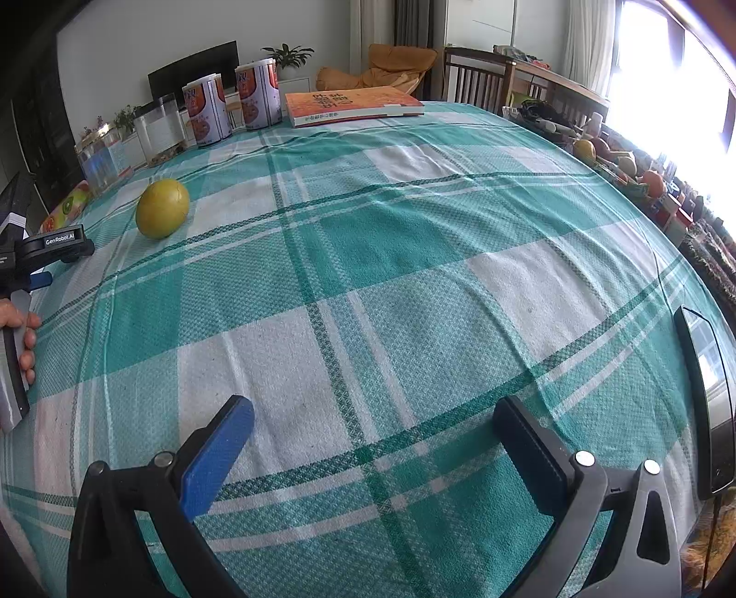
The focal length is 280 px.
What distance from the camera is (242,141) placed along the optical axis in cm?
31.6

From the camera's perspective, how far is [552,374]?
0.116m

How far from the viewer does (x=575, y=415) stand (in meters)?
0.102

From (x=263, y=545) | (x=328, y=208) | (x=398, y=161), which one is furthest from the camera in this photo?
(x=398, y=161)

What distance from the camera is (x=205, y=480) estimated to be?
64 mm

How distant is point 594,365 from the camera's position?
117mm

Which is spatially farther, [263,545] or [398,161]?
[398,161]

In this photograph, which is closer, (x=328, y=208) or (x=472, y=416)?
(x=472, y=416)

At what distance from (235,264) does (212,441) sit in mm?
119

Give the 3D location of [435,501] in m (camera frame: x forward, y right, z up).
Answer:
(0.087, 0.024, -0.069)

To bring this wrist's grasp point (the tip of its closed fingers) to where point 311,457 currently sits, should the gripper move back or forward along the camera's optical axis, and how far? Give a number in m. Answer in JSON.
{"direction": "back", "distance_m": 0.032}

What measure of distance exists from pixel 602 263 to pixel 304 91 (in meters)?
2.716

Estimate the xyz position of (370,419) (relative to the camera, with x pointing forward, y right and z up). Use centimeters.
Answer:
(10.8, -0.1, -4.1)

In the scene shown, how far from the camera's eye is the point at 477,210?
193 millimetres

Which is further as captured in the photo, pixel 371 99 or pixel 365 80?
pixel 365 80

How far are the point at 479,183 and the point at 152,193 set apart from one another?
27.9 centimetres

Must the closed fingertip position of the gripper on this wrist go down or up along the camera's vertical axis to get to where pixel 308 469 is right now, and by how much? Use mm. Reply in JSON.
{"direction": "down", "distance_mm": 22}

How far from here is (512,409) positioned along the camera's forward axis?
9.1 centimetres

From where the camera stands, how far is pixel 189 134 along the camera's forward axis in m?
0.335

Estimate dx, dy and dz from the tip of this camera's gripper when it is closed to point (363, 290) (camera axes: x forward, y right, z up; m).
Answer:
(0.018, -0.005, 0.050)

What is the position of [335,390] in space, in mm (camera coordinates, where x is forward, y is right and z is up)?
(114, -15, -31)

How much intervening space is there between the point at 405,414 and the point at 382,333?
40mm

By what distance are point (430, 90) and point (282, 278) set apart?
8.103ft

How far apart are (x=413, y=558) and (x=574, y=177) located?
40.4 cm

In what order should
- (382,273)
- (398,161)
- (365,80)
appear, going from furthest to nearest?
(365,80), (398,161), (382,273)

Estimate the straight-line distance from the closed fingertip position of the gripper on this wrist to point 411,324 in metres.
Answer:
0.037

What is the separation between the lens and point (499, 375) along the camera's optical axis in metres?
0.117
